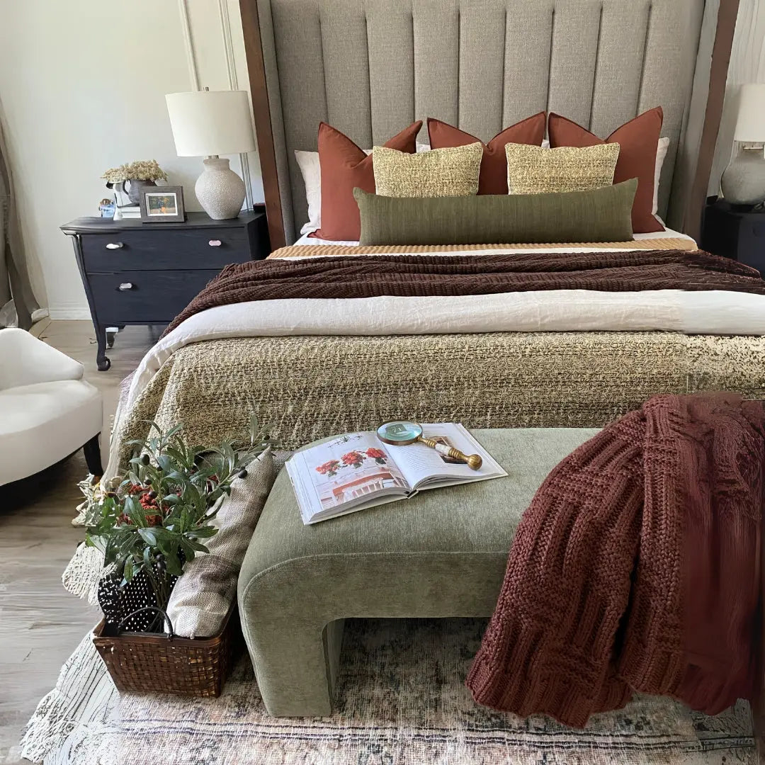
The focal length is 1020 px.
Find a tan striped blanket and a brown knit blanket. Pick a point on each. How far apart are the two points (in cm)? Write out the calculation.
Tan striped blanket: pixel (474, 246), depth ≈ 418.7 cm
Brown knit blanket: pixel (472, 278), depth ≈ 351.6 cm
Offset across the image ≈ 20.7 cm
Depth offset = 418.7 - 351.6 = 67.1 cm
Straight-line distance = sqrt(offset across the image^2 + depth offset^2) = sqrt(20.7^2 + 67.1^2) = 70.2 cm
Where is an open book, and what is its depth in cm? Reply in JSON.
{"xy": [380, 469], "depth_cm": 281.1}
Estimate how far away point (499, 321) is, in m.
3.233
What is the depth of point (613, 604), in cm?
256.9
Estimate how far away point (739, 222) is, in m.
4.522
